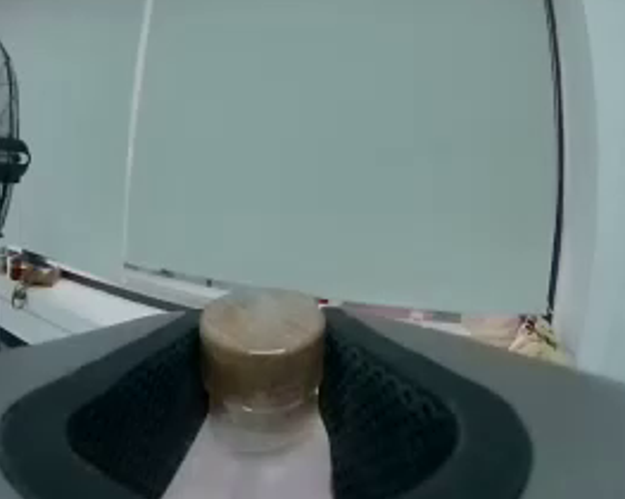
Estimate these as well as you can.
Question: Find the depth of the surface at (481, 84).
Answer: It's 1162 mm away.

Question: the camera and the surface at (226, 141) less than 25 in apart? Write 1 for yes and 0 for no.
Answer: 0

